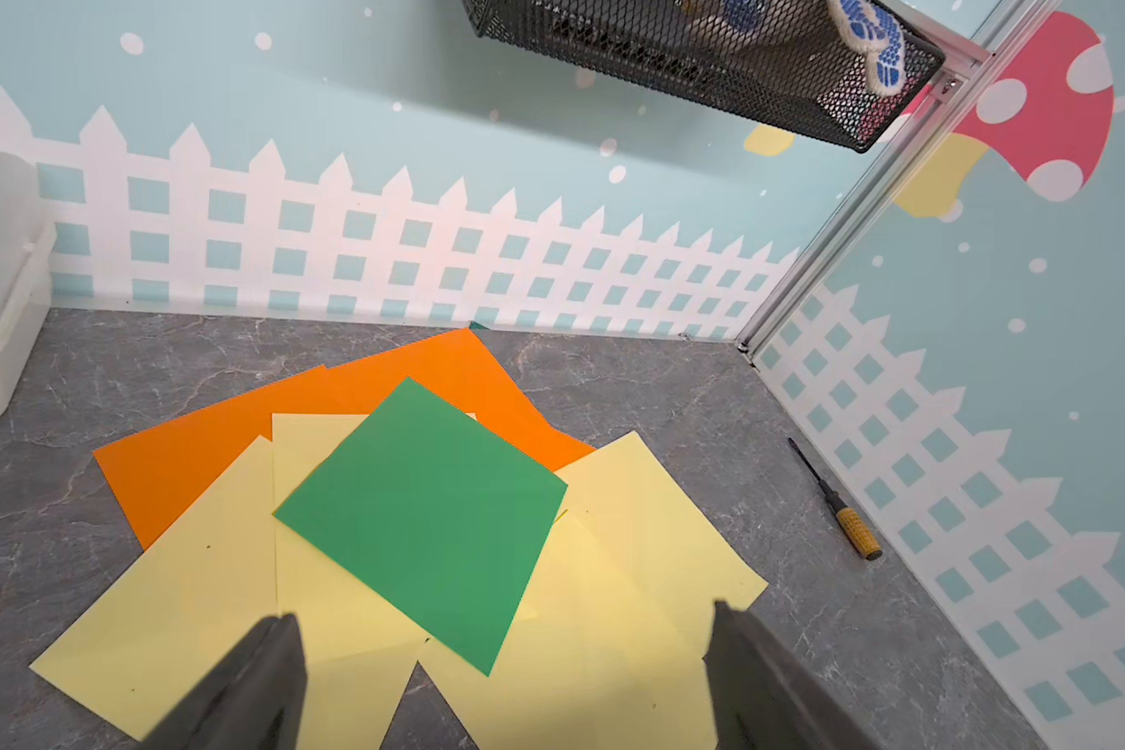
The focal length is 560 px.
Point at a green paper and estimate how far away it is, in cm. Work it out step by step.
Location: (430, 509)
Opposite edges: (342, 442), (528, 581)
Size in the image = sqrt((528 - 342)^2 + (581 - 442)^2) = 232 px
Actual size ≈ 19.2 cm
Distance from the camera = focal length * actual size / size in the image = 560 * 19.2 / 232 = 46.3 cm
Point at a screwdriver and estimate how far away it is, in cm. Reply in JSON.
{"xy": [858, 533], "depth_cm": 63.3}
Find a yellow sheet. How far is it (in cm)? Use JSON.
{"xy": [191, 595], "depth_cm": 36.6}
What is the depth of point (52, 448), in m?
0.400
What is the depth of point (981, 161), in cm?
66.7
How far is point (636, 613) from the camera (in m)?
0.475
